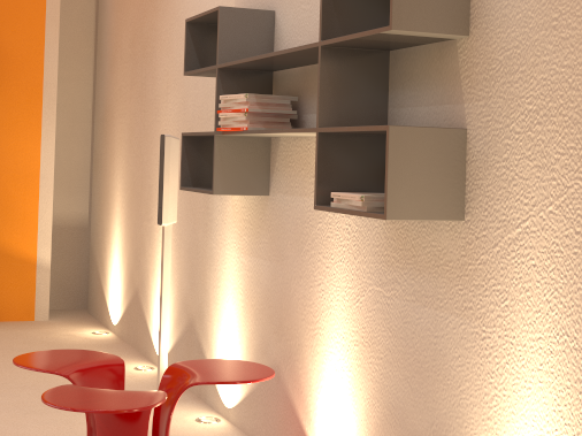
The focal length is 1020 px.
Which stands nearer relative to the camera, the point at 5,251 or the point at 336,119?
the point at 336,119

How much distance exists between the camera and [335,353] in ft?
12.3

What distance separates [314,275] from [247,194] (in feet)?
1.87

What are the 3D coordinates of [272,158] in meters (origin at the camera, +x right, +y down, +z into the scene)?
(-0.08, -0.25, 4.32)

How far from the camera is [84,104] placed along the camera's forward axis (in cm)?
781

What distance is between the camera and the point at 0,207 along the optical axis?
23.4ft

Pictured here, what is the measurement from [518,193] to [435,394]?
28.5 inches

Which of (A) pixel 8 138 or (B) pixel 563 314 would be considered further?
(A) pixel 8 138

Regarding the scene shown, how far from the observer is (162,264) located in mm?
5033

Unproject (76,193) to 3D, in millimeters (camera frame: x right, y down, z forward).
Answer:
(-1660, -186, 7840)

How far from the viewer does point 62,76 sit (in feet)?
25.4

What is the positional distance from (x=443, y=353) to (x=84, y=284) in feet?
17.3

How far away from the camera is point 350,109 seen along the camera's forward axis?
3.32 metres

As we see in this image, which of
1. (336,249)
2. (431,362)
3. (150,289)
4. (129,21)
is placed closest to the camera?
(431,362)

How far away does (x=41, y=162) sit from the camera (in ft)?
23.7

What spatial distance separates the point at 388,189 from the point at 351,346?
36.8 inches

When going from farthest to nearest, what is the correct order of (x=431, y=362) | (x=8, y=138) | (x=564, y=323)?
(x=8, y=138) → (x=431, y=362) → (x=564, y=323)

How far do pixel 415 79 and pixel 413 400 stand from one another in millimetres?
995

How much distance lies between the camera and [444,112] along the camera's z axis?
3048 mm

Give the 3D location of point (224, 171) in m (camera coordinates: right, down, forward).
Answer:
(-0.28, -0.19, 4.26)

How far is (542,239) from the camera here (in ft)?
8.61

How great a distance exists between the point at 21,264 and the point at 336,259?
13.3ft
